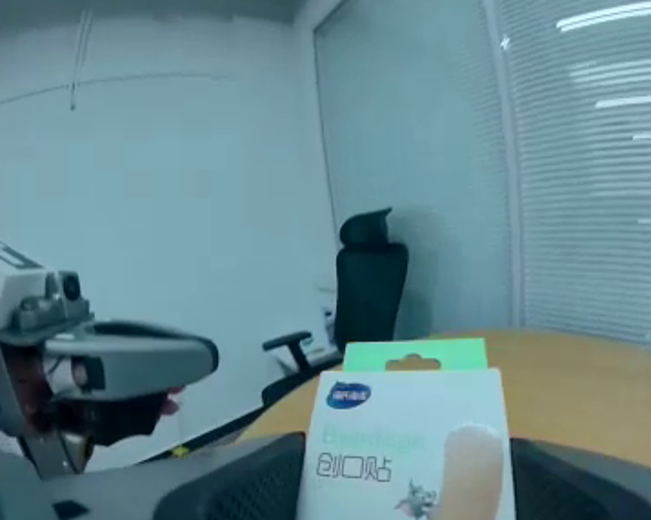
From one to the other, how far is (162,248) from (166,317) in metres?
0.374

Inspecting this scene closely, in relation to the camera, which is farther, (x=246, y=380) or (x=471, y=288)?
(x=246, y=380)

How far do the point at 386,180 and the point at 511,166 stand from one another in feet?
2.007

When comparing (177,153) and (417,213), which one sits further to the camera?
(177,153)

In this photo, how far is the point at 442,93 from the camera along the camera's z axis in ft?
3.043

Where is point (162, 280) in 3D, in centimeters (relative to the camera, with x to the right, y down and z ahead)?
(-91.2, 9.1, 153.4)

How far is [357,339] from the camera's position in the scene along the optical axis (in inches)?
48.33

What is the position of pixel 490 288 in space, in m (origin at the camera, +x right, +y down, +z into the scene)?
(0.591, 0.090, 0.874)

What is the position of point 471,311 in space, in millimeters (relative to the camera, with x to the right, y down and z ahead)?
(566, 195, 956)

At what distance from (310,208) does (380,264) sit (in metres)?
0.847

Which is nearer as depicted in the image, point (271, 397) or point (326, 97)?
point (271, 397)

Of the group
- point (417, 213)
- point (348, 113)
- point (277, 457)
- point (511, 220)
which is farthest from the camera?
point (348, 113)

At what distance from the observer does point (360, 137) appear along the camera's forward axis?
1.373 meters

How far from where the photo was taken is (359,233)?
125.9 cm

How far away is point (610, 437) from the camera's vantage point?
207 mm

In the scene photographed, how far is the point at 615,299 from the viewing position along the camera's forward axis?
18.81 inches

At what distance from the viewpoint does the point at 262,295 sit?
172.1 centimetres

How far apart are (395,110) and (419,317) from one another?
953 mm

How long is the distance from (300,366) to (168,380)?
1.284 metres

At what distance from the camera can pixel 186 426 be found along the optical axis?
1515mm

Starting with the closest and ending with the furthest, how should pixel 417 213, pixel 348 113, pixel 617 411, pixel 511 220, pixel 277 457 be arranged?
pixel 277 457, pixel 617 411, pixel 511 220, pixel 417 213, pixel 348 113

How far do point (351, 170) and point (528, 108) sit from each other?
934 millimetres

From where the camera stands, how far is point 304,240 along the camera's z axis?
180.8cm
